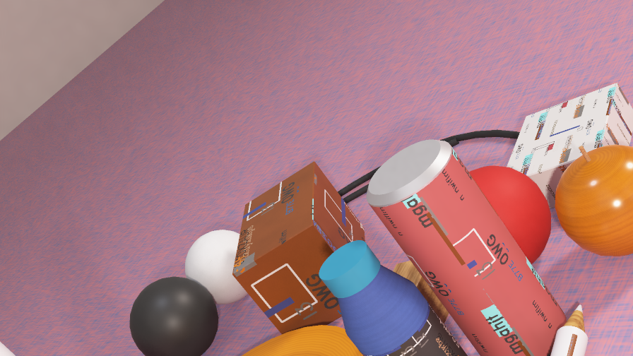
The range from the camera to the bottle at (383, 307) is 462 mm.
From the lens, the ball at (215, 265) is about 780 mm away.
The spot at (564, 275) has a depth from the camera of 554 mm.
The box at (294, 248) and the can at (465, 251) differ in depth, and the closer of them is the can.
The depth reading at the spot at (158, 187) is 1322 mm.
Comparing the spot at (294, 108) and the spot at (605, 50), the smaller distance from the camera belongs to the spot at (605, 50).
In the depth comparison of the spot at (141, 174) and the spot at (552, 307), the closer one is the spot at (552, 307).
